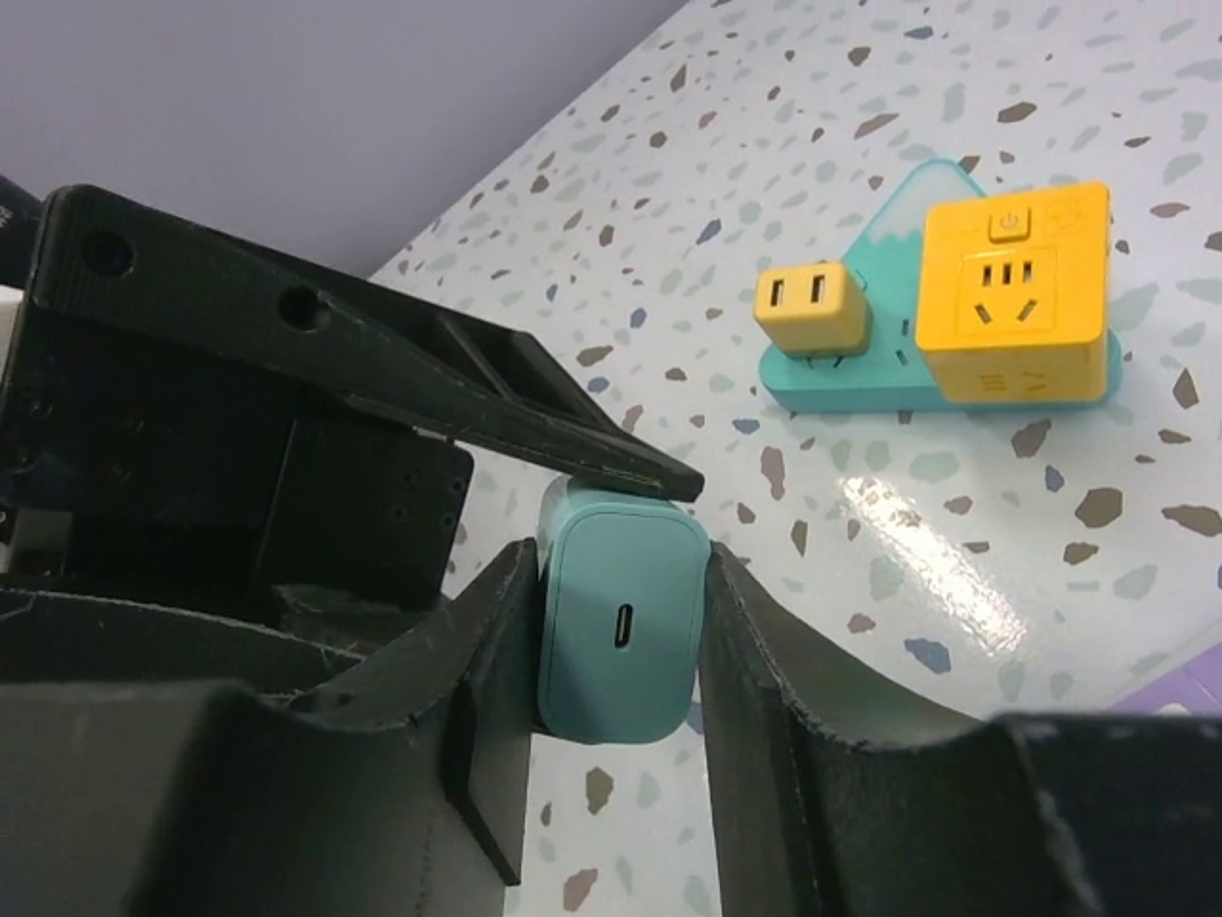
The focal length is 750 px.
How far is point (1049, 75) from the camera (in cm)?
40.7
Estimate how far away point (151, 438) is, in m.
0.149
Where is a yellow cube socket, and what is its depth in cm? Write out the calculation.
Position in the image: (812, 310)
Opposite edges: (755, 309), (867, 309)
Size in the image = 867 - 755 = 112 px
True size ≈ 4.8 cm
Depth = focal length × true size / size in the image = 750 × 4.8 / 112 = 32.1 cm
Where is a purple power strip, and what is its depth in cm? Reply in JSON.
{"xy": [1190, 688], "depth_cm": 22.3}
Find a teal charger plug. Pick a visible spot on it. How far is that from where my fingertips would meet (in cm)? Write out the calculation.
Where the fingertips would meet: at (619, 560), depth ≈ 14.9 cm
Teal charger plug: at (621, 558), depth ≈ 12.6 cm
Ahead = object depth - fingertip depth = 12.6 - 14.9 = -2.3 cm
Right of the fingertips ≈ 0.1 cm
Down from the fingertips ≈ -0.3 cm
Distance = √(ahead² + right² + down²) = √((-2.3)² + 0.1² + (-0.3)²) = 2.3 cm
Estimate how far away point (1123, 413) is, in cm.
30.5
